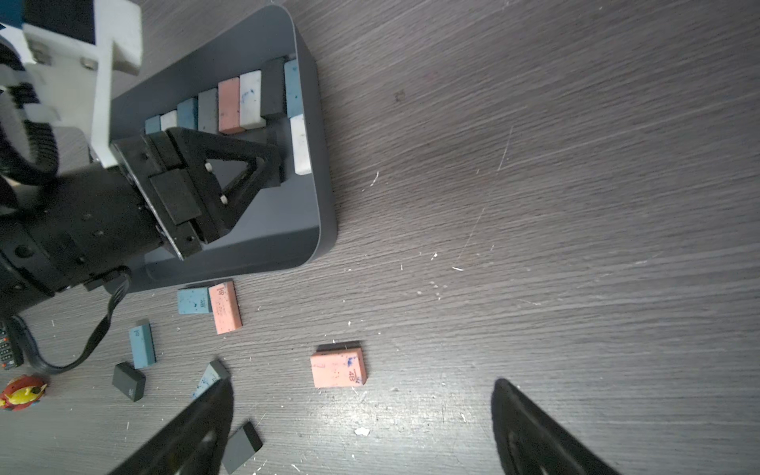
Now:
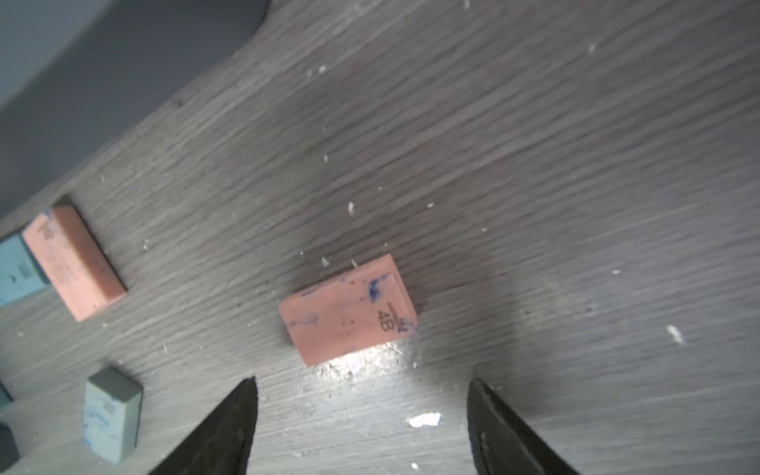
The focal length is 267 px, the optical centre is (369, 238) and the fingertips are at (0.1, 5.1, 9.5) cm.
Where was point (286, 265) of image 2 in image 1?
[317, 338]
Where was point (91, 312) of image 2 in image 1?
[225, 331]
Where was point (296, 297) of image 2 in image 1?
[318, 354]
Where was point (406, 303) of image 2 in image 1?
[361, 371]
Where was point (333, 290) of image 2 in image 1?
[334, 356]
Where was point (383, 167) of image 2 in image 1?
[364, 312]
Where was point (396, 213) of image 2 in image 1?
[366, 332]
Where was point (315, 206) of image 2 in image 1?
[335, 317]
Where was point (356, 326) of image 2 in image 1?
[339, 375]
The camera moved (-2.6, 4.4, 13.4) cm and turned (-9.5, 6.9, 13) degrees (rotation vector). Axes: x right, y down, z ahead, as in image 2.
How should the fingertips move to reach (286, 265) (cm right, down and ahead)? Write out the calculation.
Same point in image 1: (317, 338)
Lens distortion: small, but non-square pixels can throw off triangulation
Estimated depth: about 10.3 cm
Right of the camera = (x - centre x) * depth / focal length = (286 - 369) * 10.3 / 267 = -3.2 cm
Down from the camera = (y - centre y) * depth / focal length = (265 - 238) * 10.3 / 267 = 1.0 cm
From the fingertips = (right, down, depth) - fingertips = (-3.2, 1.0, 10.3) - (0.1, 5.1, 9.5) = (-3.3, -4.1, 0.8) cm
Would closing now pinch that exact spot? no
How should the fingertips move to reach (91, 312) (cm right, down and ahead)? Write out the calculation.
Same point in image 1: (225, 331)
Lens distortion: small
Without the rotation = (225, 331) rotated by (9.5, -6.9, -13) degrees = (211, 322)
Disparity in x = 211 - 91 = 120 px
Pixels from centre = 211 - 369 = -158 px
Depth = (focal length * move right - pixels from centre * move ahead) / disparity = (267 * (-2.6) - (-158) * 13.4) / 120 = (-694.2 - (-2117.2)) / 120 = 1423 / 120 = 11.9 cm
Right of the camera: about -12.5 cm
Down from the camera: about 3.1 cm
From the fingertips = (right, down, depth) - fingertips = (-12.5, 3.1, 11.9) - (0.1, 5.1, 9.5) = (-12.6, -2.0, 2.4) cm
Would closing now pinch that exact spot? no
